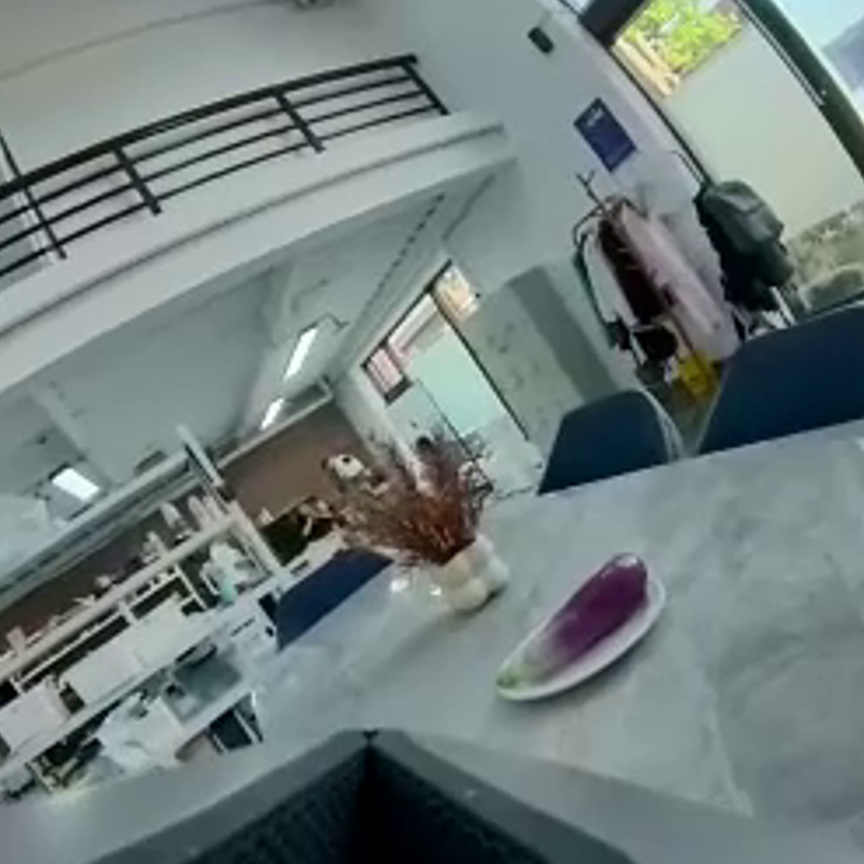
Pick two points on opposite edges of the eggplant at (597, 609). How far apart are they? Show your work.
Actual size ≈ 15.7 cm
Edges: (521, 687), (642, 565)
Size in pixels = sqrt((642 - 521)^2 + (687 - 565)^2) = 172 px
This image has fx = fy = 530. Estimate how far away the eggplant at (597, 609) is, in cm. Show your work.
Distance = focal length * actual size / size in pixels = 530 * 15.7 / 172 = 48.4 cm
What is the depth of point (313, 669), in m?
0.916
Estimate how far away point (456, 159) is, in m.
3.609
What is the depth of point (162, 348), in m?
3.897
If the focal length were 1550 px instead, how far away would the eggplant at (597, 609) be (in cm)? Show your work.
Distance = focal length * actual size / size in pixels = 1550 * 15.7 / 172 = 141.5 cm
